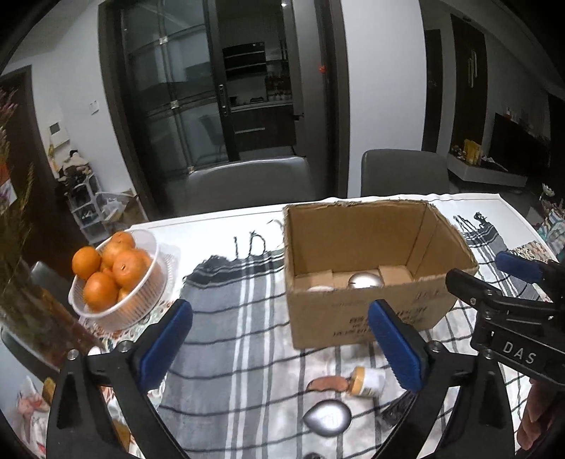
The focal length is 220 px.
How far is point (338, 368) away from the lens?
0.26 m

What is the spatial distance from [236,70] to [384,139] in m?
2.66

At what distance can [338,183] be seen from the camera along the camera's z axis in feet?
4.77

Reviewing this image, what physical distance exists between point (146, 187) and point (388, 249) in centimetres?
167.5

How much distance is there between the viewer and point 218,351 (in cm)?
29.1

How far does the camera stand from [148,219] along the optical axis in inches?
60.10

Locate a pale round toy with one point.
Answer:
[320,288]

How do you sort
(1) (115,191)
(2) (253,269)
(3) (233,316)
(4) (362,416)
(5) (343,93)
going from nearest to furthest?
(4) (362,416)
(3) (233,316)
(2) (253,269)
(5) (343,93)
(1) (115,191)

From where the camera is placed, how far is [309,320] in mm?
216

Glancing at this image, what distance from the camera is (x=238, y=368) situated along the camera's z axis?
10.55 inches

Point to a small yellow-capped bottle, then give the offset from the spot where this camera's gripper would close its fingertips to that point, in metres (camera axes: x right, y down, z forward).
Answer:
(367, 381), offset (0.105, 0.135, 0.074)

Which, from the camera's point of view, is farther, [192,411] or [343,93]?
[343,93]

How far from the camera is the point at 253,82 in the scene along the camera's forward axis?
267.8 cm

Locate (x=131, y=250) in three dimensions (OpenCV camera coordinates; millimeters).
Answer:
(-266, 18, 325)

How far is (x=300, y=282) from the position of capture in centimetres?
36.7

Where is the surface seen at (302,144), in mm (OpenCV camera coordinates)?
(169, -711, 1501)

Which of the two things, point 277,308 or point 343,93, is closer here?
point 277,308

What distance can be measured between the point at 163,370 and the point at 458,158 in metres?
2.92

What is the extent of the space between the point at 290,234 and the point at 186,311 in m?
0.23

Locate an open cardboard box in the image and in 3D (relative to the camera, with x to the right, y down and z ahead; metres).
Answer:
(353,318), at (0.079, 0.084, 0.215)
